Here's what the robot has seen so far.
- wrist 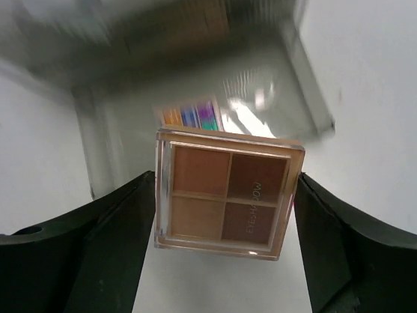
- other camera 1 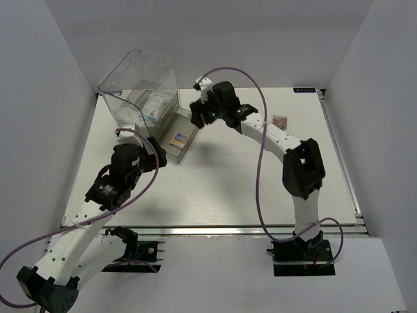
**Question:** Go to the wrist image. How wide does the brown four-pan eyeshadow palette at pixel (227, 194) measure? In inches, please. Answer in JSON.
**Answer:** {"value_in": 2.6}

